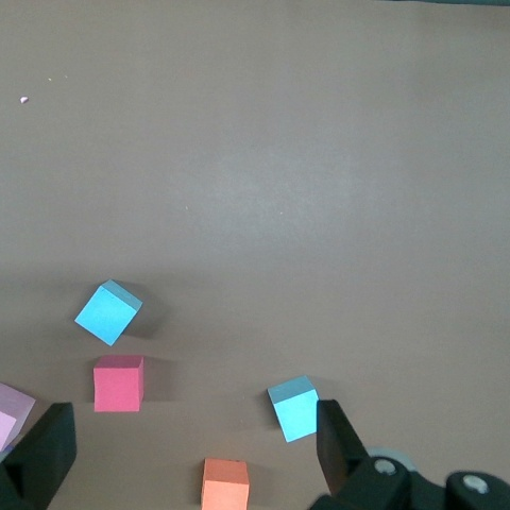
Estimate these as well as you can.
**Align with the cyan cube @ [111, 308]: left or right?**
Left.

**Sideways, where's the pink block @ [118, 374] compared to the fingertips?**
12.6 cm to the left.

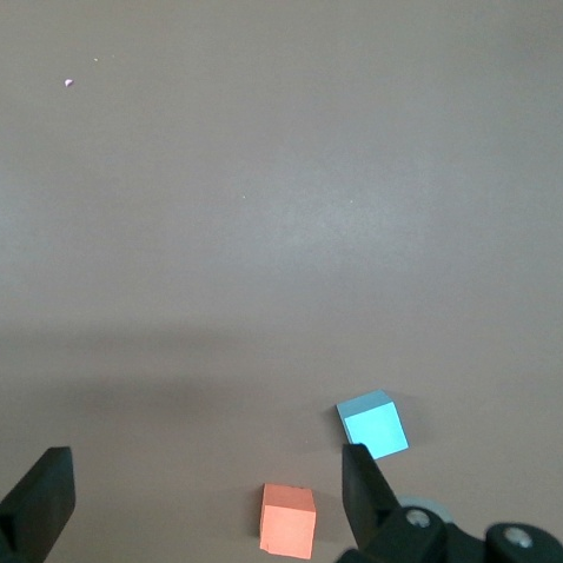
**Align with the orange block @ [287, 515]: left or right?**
Right.

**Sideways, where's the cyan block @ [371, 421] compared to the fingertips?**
17.0 cm to the right.

